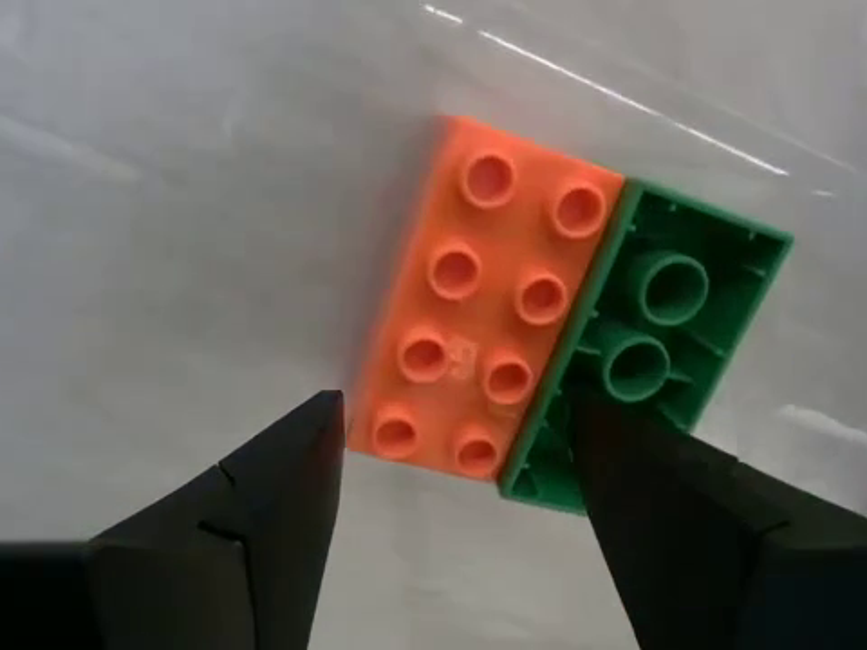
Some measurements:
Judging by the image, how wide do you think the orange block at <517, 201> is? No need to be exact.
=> 3 centimeters.
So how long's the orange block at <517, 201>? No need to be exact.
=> 6 centimeters.
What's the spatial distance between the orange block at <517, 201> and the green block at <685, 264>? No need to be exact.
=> 3 centimeters.
